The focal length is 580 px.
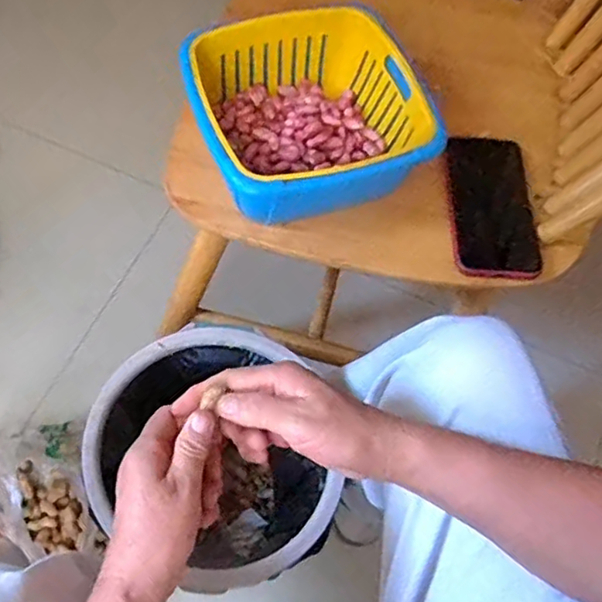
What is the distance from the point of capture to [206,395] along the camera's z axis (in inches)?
14.96

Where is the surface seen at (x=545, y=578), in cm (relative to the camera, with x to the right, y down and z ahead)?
(15.2, 17.5, 37.5)

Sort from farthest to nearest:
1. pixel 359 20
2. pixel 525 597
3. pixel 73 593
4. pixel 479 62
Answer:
pixel 479 62 → pixel 359 20 → pixel 525 597 → pixel 73 593

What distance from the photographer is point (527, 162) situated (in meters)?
0.62

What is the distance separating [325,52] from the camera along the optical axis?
62.4 centimetres

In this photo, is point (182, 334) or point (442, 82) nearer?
point (182, 334)

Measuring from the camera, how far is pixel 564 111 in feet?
2.21

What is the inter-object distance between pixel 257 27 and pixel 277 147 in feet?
0.40

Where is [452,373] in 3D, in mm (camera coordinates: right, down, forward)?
(111, 55, 450)

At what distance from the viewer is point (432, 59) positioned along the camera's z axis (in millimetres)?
710

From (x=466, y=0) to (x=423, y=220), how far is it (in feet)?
1.11

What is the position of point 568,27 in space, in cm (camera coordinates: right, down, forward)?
(28.8, -29.7, 71.1)

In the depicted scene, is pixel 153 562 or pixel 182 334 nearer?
pixel 153 562

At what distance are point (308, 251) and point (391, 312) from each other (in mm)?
490

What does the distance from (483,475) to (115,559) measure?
0.22 metres

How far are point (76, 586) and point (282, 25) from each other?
520 millimetres

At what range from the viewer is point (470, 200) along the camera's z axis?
59.1cm

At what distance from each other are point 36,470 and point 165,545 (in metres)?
0.54

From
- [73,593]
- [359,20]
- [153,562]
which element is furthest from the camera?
[359,20]

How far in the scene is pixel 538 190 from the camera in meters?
0.62

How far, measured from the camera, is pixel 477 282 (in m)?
0.56

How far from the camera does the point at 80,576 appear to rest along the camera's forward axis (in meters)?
0.37

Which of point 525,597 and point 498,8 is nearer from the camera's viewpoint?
point 525,597
